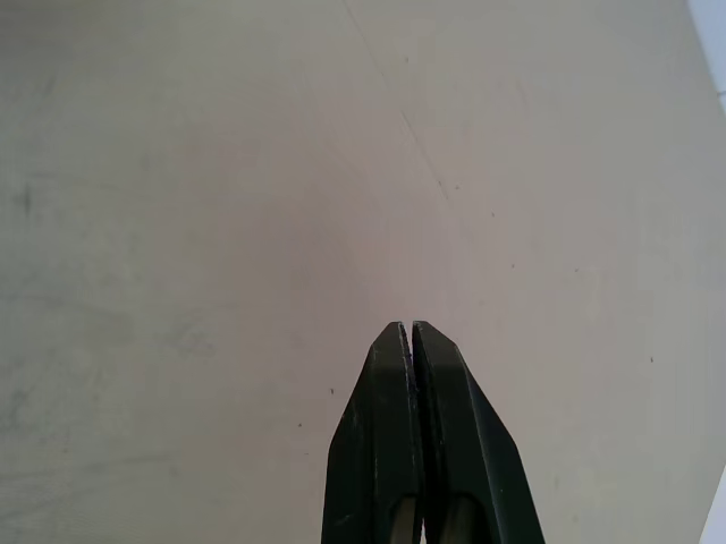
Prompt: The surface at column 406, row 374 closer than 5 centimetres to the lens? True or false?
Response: false

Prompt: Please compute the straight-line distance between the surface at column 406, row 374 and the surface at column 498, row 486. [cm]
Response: Straight line: 2.3 centimetres.

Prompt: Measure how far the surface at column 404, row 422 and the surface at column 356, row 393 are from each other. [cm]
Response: About 1.2 centimetres apart.

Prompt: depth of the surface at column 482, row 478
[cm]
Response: It's 6.1 centimetres away.

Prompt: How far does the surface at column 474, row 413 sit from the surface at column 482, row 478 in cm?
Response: I'd say 1.1 centimetres.

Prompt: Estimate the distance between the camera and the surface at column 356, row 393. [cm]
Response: Close to 7.7 centimetres.

